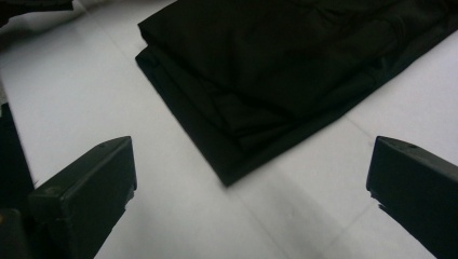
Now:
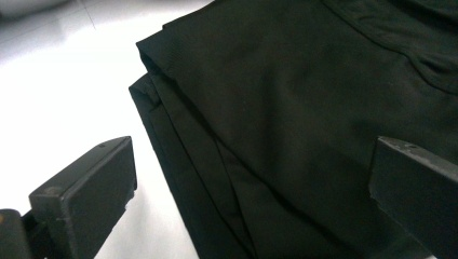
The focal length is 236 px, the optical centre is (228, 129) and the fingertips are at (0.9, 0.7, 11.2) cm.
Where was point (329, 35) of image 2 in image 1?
[267, 5]
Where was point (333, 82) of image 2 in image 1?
[271, 32]
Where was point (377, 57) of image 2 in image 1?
[298, 12]
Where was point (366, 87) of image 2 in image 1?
[292, 31]
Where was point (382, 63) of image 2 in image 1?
[301, 15]
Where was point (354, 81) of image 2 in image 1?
[284, 28]
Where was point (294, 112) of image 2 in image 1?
[247, 52]
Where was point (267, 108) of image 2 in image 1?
[230, 52]
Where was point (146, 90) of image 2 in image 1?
[147, 57]
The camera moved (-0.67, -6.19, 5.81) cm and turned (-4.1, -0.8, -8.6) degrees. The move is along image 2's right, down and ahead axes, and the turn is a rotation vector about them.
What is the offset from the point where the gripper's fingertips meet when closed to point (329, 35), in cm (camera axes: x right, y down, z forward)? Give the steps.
Same point in image 1: (267, 5)
Lens distortion: small
With the camera's turn undone = (267, 5) rotated by (4.1, 0.8, 8.6) degrees = (292, -10)
Disparity in y = -10 - 35 = -45 px
Pixels from centre = -10 - 129 = -139 px
Depth = (focal length * move down - pixels from centre * move ahead) / disparity = (236 * (-6.19) - (-139) * 5.81) / (-45) = (-1460.84 - (-807.59)) / (-45) = -653.25 / (-45) = 14.5 cm
Right of the camera ~ 6.3 cm
Down from the camera ~ -5.9 cm
From the fingertips = (right, down, depth) - fingertips = (6.3, -5.9, 14.5) - (0.9, 0.7, 11.2) = (5.4, -6.6, 3.3) cm
Between the fingers? no
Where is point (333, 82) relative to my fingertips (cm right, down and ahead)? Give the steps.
Same point in image 1: (271, 32)
Lens distortion: small
With the camera's turn undone = (271, 32) rotated by (4.1, 0.8, 8.6) degrees = (292, 20)
Disparity in y = 20 - 82 = -62 px
Pixels from centre = 20 - 129 = -109 px
Depth = (focal length * move down - pixels from centre * move ahead) / disparity = (236 * (-6.19) - (-109) * 5.81) / (-62) = (-1460.84 - (-633.29)) / (-62) = -827.55 / (-62) = 13.3 cm
Right of the camera = (x - centre x) * depth / focal length = (333 - 228) * 13.3 / 236 = 5.9 cm
Down from the camera = (y - centre y) * depth / focal length = (82 - 129) * 13.3 / 236 = -2.6 cm
From the fingertips = (right, down, depth) - fingertips = (5.9, -2.6, 13.3) - (0.9, 0.7, 11.2) = (5.0, -3.3, 2.1) cm
Between the fingers? no
